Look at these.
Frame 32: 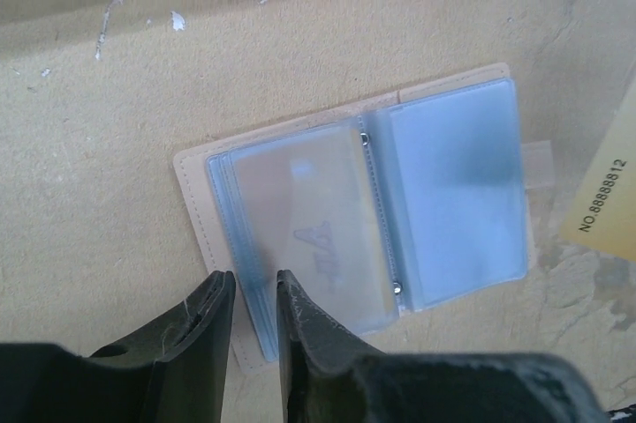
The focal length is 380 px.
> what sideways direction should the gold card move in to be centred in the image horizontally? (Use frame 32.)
Left
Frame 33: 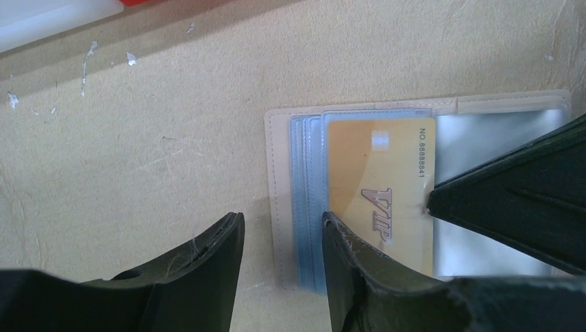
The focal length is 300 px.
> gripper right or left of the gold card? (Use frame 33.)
Left
